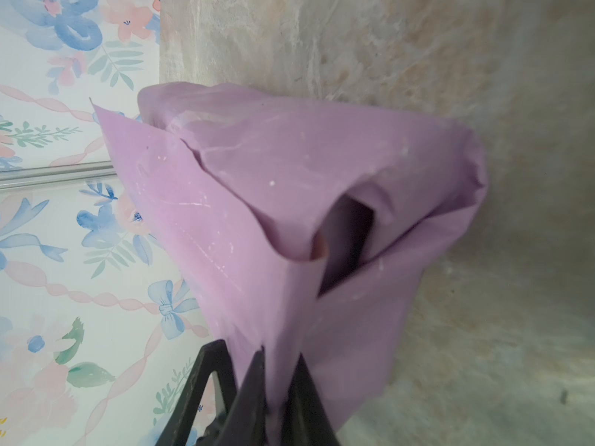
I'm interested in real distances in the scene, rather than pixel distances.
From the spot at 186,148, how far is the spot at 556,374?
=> 14.6 cm
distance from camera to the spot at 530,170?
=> 8.4 cm
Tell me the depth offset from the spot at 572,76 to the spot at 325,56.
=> 6.3 cm
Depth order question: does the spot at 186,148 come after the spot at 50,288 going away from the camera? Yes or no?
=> No
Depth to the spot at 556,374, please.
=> 9.0 cm
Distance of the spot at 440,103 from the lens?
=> 9.9 cm
